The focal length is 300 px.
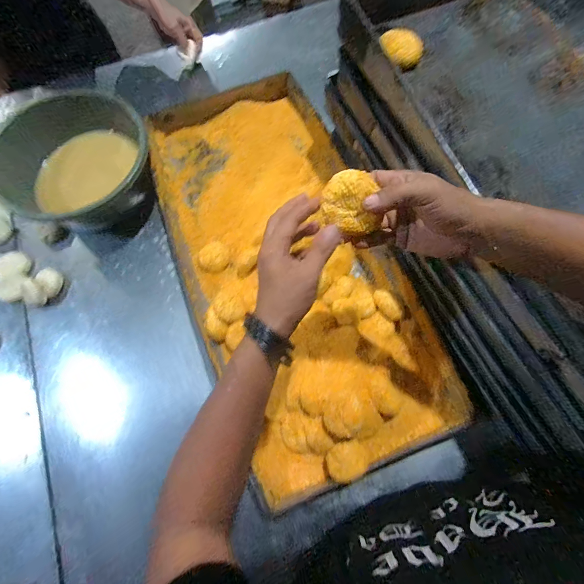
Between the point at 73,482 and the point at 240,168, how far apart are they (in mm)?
672

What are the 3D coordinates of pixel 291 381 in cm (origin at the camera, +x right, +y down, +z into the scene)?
(-0.1, 14.7, 49.2)

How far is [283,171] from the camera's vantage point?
66.4 centimetres

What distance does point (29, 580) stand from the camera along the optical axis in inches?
18.82

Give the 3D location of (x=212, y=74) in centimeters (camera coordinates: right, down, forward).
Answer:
(-20.9, -57.0, 78.7)

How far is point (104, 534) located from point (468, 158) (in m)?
0.82

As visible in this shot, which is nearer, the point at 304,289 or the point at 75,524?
the point at 304,289

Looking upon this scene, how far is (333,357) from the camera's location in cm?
50.2

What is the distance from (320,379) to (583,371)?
312 millimetres

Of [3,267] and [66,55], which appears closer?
[3,267]

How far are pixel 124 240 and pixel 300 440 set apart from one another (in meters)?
0.53

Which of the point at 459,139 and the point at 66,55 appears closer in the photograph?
the point at 459,139

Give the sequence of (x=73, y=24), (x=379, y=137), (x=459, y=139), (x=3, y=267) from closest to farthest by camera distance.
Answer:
(x=459, y=139), (x=379, y=137), (x=3, y=267), (x=73, y=24)

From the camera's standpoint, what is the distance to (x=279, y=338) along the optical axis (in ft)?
0.91

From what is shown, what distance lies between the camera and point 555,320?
1.047ft

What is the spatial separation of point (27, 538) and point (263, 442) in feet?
1.39

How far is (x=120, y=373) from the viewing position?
22.77 inches

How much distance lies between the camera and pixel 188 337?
0.59 m

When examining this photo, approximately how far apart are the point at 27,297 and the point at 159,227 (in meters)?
0.29

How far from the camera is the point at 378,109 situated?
18.39 inches

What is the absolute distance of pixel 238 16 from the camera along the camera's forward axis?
216.5 centimetres

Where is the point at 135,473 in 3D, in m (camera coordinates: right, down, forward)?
(-0.277, 0.322, 0.533)

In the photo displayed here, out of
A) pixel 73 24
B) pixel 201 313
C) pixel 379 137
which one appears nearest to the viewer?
pixel 379 137
